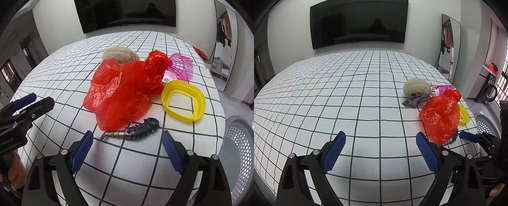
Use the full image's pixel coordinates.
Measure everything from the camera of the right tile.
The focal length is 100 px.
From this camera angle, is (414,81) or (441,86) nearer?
(414,81)

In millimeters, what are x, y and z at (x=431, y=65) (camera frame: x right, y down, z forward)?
(871, -710, 1413)

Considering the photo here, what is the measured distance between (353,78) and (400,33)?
48.40 inches

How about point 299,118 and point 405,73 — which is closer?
point 299,118

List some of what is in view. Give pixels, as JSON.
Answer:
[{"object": "mirror", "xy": [450, 46]}, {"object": "TV", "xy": [358, 22]}]

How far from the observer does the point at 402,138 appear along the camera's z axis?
16.9 centimetres

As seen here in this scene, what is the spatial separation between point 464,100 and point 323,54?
2768 millimetres

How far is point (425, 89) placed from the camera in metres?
0.197

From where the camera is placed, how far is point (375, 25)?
3.139 feet

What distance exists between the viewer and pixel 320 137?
0.157m

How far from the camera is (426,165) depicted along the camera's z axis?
13.0 centimetres

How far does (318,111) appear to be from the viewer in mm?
202

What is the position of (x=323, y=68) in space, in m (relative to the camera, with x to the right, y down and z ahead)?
(-0.287, -0.187, 0.394)

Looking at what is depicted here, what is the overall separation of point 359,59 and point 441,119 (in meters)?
0.480

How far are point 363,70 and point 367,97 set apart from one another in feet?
0.541

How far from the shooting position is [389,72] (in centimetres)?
35.5

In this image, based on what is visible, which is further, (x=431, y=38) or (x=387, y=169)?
(x=431, y=38)

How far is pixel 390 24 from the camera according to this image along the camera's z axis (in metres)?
0.953
